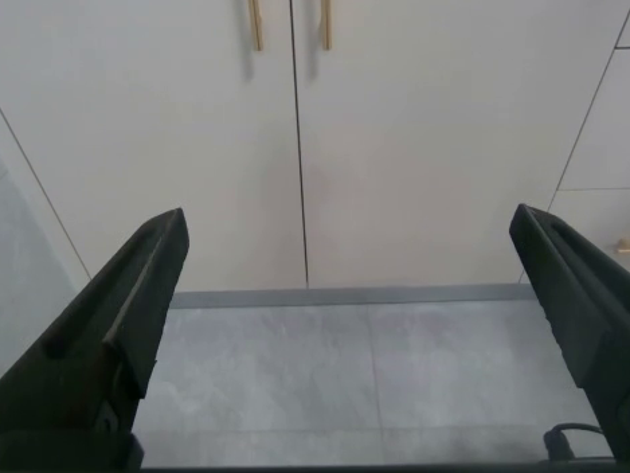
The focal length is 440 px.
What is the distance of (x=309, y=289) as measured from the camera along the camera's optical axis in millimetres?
849

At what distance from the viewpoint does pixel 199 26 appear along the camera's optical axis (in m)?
0.511

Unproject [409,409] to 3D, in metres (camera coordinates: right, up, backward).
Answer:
(0.175, -0.318, -0.796)

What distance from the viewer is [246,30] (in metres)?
0.517

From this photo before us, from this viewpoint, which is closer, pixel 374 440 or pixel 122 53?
pixel 122 53

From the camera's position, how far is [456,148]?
2.096 feet

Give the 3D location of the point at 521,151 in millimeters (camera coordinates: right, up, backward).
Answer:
(310, 128, -646)

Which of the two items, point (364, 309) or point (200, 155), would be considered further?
point (364, 309)

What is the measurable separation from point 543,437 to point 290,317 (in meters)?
0.520

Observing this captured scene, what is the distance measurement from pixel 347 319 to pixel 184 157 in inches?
19.18

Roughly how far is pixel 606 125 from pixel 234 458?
788 millimetres

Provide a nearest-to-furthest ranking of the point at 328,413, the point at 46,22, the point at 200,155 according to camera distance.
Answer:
the point at 46,22 → the point at 200,155 → the point at 328,413

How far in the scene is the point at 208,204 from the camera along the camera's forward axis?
691 mm

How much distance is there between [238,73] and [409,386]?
2.056 feet

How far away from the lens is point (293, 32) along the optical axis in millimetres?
521

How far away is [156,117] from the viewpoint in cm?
58.7

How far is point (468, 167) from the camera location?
2.173ft

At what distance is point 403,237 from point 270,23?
40.6 centimetres

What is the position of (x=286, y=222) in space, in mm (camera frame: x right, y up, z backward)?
(-45, 23, -722)

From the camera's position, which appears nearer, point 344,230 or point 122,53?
point 122,53

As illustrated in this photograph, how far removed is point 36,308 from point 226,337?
0.350 meters

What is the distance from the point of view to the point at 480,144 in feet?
2.085

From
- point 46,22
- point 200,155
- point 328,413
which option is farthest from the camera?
point 328,413
